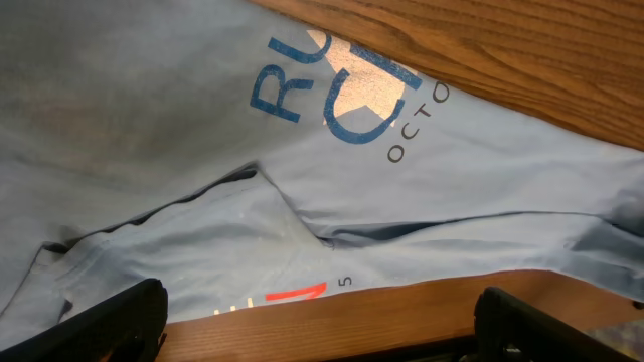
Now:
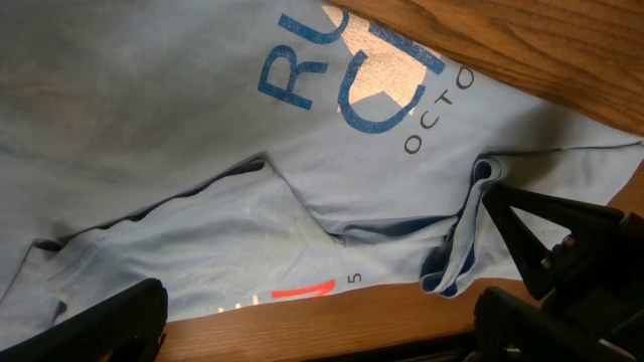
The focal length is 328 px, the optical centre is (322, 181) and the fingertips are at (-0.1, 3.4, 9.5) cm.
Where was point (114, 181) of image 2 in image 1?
[118, 188]
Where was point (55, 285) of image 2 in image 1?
[62, 284]
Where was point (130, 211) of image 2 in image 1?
[132, 216]
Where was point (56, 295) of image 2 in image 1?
[63, 294]
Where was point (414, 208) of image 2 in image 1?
[399, 214]
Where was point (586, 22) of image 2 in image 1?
[551, 41]
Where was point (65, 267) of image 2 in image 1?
[72, 268]
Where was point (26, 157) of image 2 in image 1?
[39, 166]
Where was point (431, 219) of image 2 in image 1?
[417, 225]
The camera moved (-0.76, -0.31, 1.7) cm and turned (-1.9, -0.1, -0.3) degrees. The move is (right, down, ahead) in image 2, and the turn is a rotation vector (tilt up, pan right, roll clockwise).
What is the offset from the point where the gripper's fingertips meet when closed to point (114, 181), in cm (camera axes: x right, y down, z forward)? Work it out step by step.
In image 1: (118, 188)
Lens distortion: small
Corrected for the turn = (118, 188) rotated by (1.9, 0.1, 0.3) degrees = (119, 176)
Parallax in x = 119 - 114 = 5 px, too small to triangulate
Estimated depth ≈ 18.1 cm
Right of the camera ≈ -11.7 cm
Down from the camera ≈ 0.0 cm
From the fingertips = (right, down, depth) - fingertips = (-11.7, 0.0, 18.1) - (-0.1, 3.4, 9.5) = (-11.6, -3.4, 8.6) cm
Between the fingers? no
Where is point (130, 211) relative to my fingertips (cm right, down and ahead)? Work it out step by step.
In image 1: (132, 216)
Lens distortion: small
Corrected for the turn = (132, 216) rotated by (1.9, 0.1, 0.3) degrees = (133, 204)
Parallax in y = 204 - 211 = -7 px, too small to triangulate
Estimated depth ≈ 19.4 cm
Right of the camera = (x - centre x) * depth / focal length = (130 - 322) * 19.4 / 328 = -11.4 cm
Down from the camera = (y - centre y) * depth / focal length = (211 - 181) * 19.4 / 328 = 1.8 cm
From the fingertips = (right, down, depth) - fingertips = (-11.4, 1.8, 19.4) - (-0.1, 3.4, 9.5) = (-11.3, -1.6, 9.9) cm
Between the fingers? no
